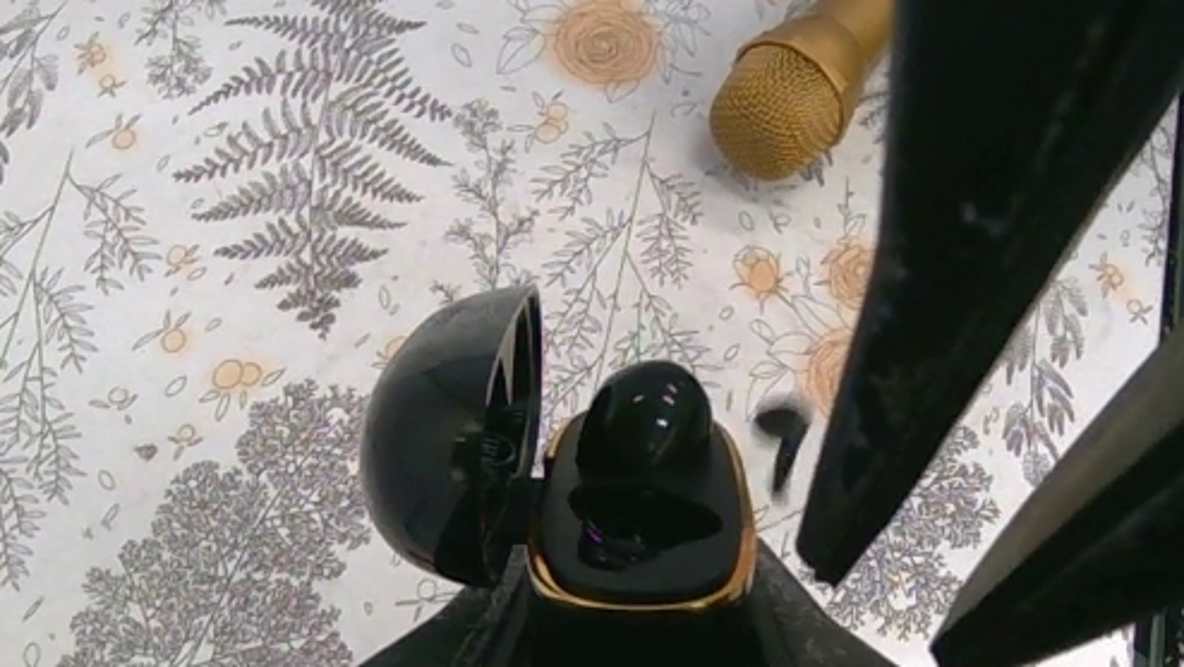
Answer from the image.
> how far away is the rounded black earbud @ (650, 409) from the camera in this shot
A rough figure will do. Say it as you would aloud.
four inches
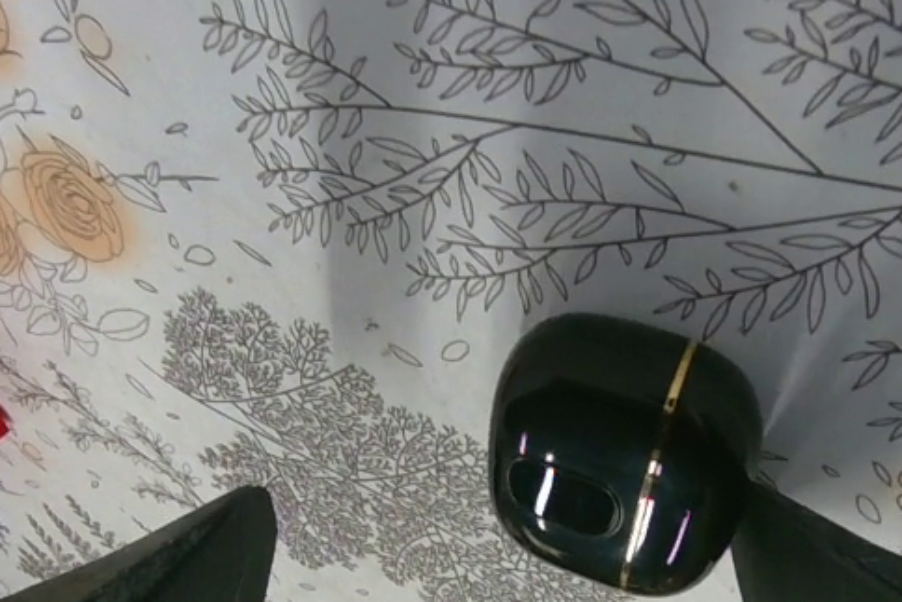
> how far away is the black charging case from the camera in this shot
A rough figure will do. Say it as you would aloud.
five inches
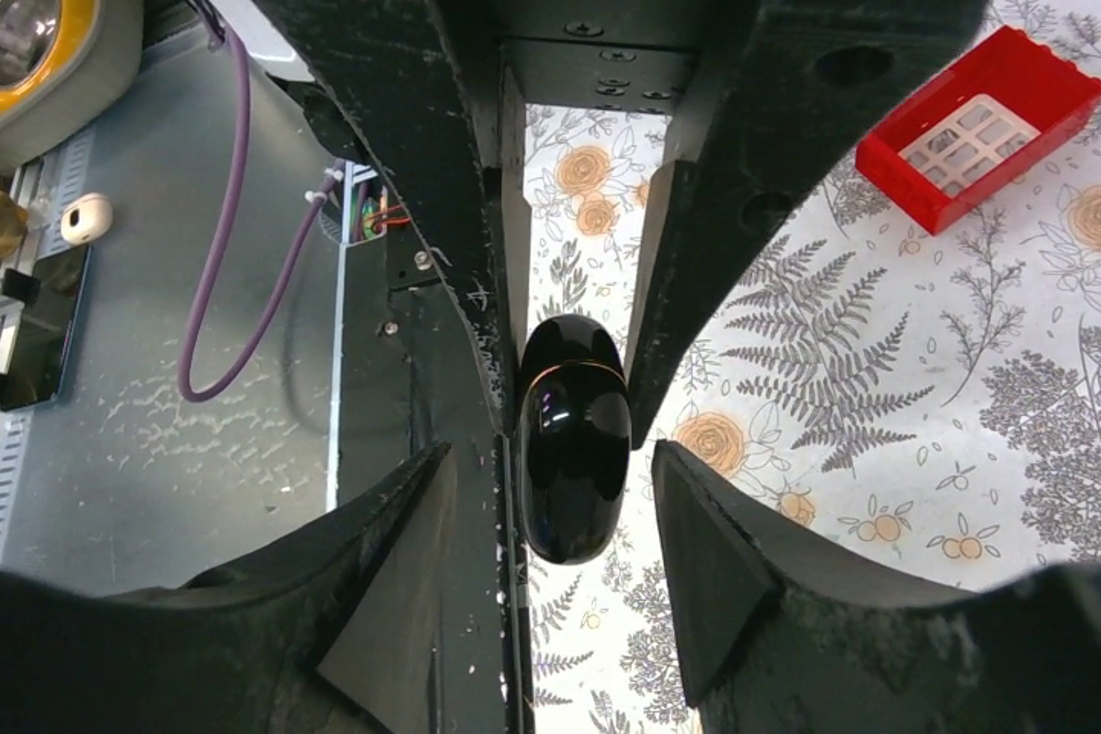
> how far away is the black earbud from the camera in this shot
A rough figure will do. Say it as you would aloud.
five inches
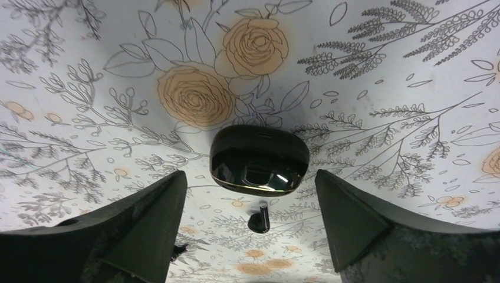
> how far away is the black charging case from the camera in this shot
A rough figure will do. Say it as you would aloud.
five inches
